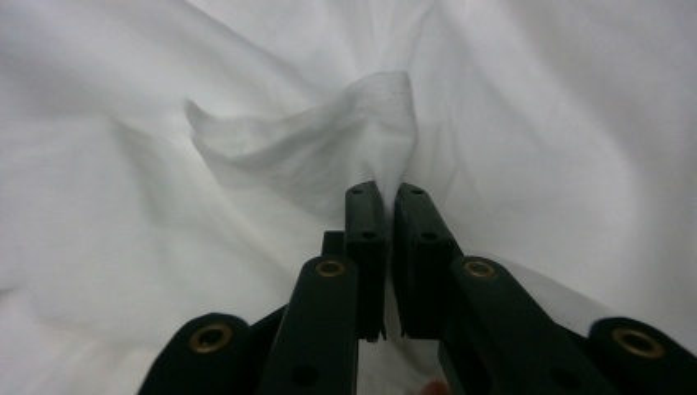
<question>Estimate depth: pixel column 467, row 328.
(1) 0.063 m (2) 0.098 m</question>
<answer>(1) 0.063 m</answer>
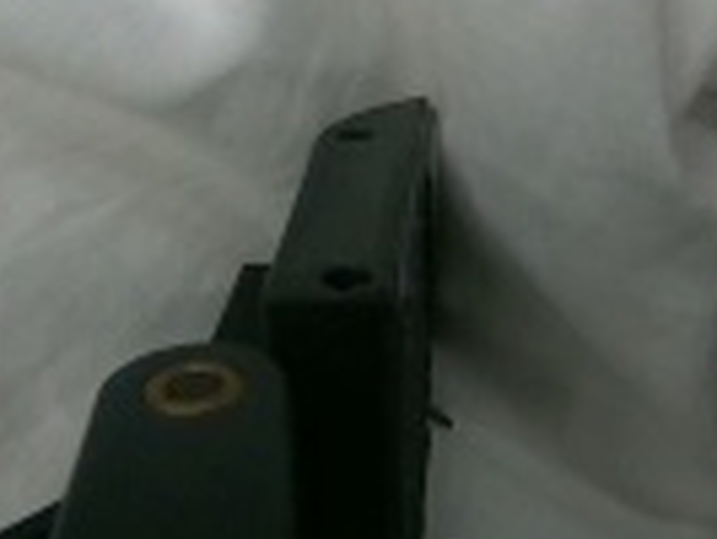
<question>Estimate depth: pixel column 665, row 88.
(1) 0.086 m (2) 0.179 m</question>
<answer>(1) 0.086 m</answer>
